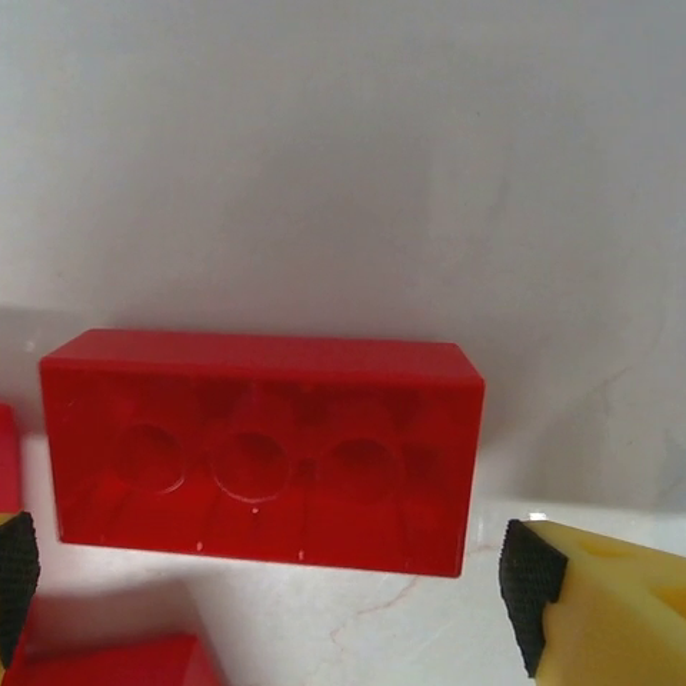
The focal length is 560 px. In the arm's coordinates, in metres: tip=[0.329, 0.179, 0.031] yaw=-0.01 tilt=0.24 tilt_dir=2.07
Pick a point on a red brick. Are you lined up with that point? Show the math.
Red brick: pixel (262, 450)
Spot straight below the gripper: (269, 543)
Gap right in the image ~ -0.001 m
Gap up in the image ~ 0.017 m
Image right, in the arm's axes = (cos(yaw), sin(yaw)) = (cos(-0.01), sin(-0.01)) = (1.000, -0.010)
Image up, in the arm's axes = (-sin(yaw), cos(yaw)) = (0.010, 1.000)
Move = gap right * image right + gap up * image up = -0.001 * (1.000, -0.010) + 0.017 * (0.010, 1.000) = (-0.001, 0.017) m
Goal = tip + move = (0.329, 0.179) + (-0.001, 0.017) = (0.328, 0.196) m
Length of the move = sqrt((-0.001)**2 + 0.017**2) = 0.017 m
Lined up (within 0.02 m)? 0.017 < 0.02, so yes
